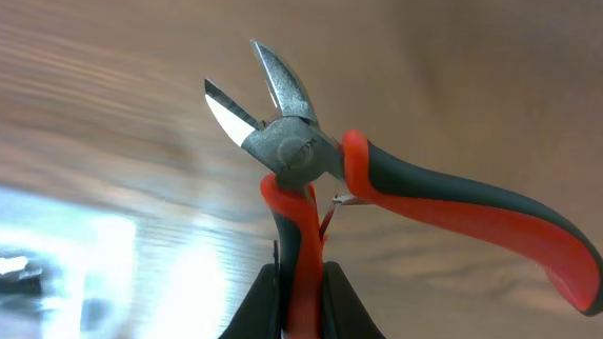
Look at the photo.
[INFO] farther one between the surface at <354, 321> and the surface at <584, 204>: The surface at <584, 204>.
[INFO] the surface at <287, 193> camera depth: 8.0 cm.
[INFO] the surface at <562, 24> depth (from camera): 27.8 cm.
